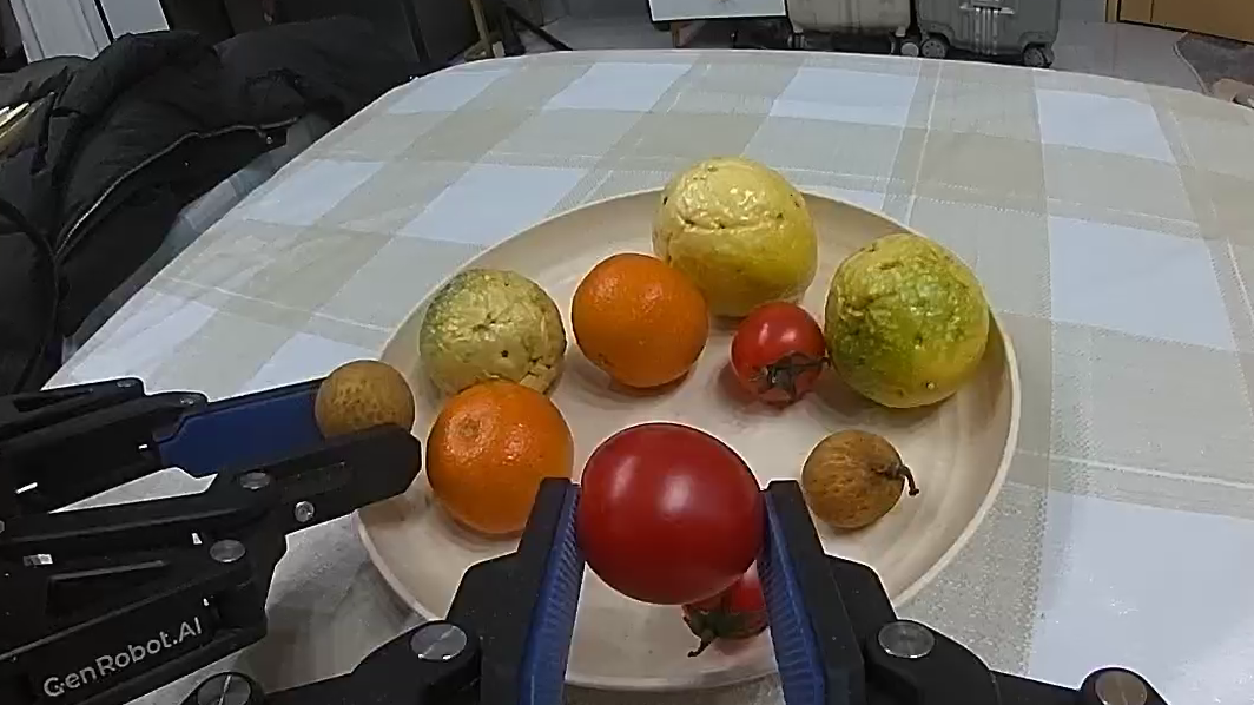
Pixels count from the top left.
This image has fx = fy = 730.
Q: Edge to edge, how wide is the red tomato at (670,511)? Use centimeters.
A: ~2.9 centimeters
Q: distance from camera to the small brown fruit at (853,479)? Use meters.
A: ~0.167 meters
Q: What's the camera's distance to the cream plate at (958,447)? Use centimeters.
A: ~18.7 centimeters
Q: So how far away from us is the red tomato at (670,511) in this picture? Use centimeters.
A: ~10.5 centimeters
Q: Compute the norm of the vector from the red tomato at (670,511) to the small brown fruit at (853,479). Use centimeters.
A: ~7.7 centimeters
